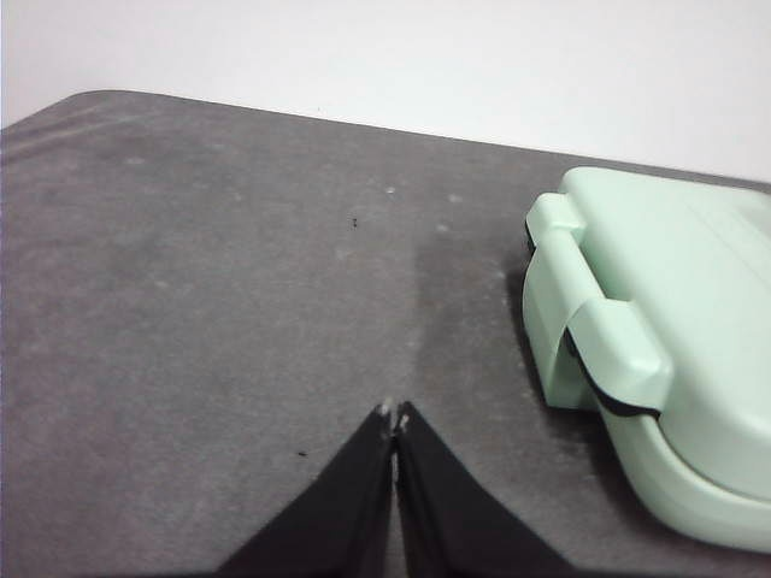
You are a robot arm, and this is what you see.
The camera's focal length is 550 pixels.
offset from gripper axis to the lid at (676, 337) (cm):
11.4 to the right and 2.6 down
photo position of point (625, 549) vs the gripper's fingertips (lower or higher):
lower
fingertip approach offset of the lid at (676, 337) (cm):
9.8
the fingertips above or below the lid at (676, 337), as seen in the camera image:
below
